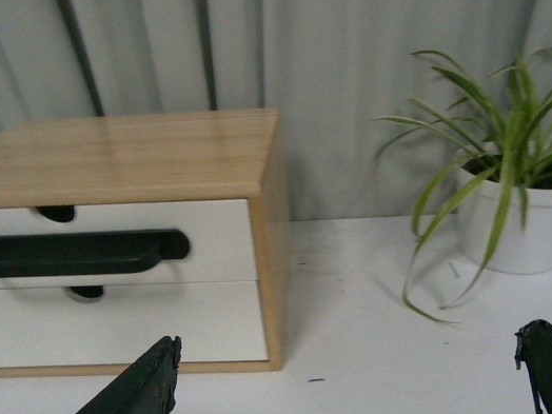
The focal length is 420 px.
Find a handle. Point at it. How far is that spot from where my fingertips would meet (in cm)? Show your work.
Where the fingertips would meet: at (330, 338), depth ≈ 10.0 cm
Handle: at (66, 251), depth ≈ 34.4 cm
Ahead = object depth - fingertip depth = 34.4 - 10.0 = 24.4 cm
Right of the fingertips ≈ -19.8 cm
Down from the fingertips ≈ -1.7 cm
Total distance = √(ahead² + right² + down²) = √(24.4² + (-19.8)² + (-1.7)²) = 31.5 cm
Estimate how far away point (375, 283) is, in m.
0.565
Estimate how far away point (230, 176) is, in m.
0.341
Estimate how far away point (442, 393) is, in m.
0.408
